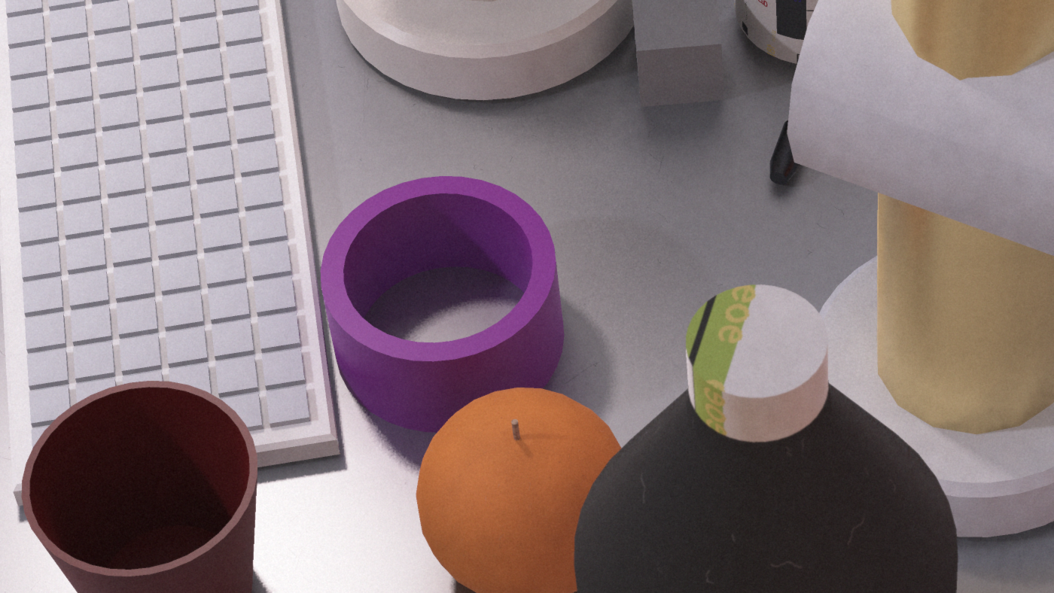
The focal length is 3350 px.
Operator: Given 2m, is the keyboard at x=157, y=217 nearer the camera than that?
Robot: yes
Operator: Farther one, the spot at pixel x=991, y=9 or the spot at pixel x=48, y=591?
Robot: the spot at pixel x=48, y=591
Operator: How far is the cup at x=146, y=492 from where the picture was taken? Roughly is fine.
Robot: 1.3m
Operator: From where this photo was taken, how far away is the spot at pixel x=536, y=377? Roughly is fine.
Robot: 1.3m
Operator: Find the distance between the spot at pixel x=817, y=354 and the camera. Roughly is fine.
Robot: 0.7m
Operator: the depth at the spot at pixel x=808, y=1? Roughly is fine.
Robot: 1.4m
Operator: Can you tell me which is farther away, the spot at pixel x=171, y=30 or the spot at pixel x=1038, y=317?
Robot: the spot at pixel x=171, y=30
